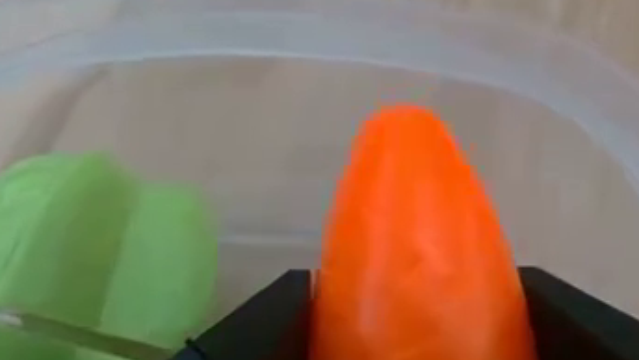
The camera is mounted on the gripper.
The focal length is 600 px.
Please report the distance between the lens and the surface at (530, 164). Don't use digits.
Fifteen centimetres.
Compute the depth of the surface at (62, 52) in camera coordinates. Don't use digits.
Eighteen centimetres.
What's nearer the camera in this picture, the surface at (391, 71) or the surface at (615, 203)?
The surface at (615, 203).
